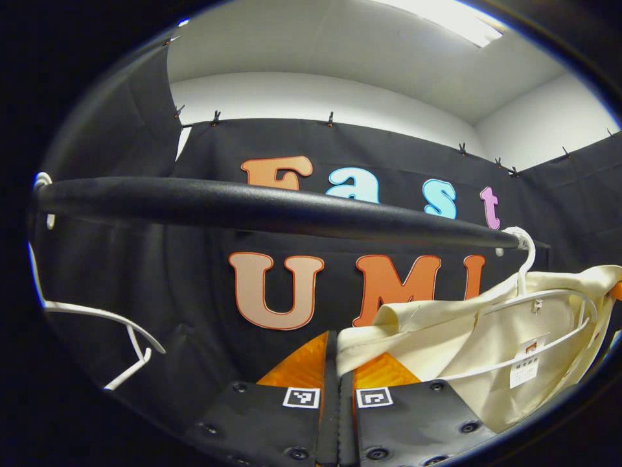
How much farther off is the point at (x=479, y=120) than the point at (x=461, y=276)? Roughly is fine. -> approx. 58cm
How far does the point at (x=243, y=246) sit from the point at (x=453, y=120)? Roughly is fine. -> approx. 178cm
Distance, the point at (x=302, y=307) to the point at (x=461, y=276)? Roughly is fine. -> approx. 62cm
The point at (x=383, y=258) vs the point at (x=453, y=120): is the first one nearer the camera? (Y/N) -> Y
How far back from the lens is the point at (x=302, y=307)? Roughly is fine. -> approx. 65cm
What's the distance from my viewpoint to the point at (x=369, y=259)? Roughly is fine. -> approx. 67cm
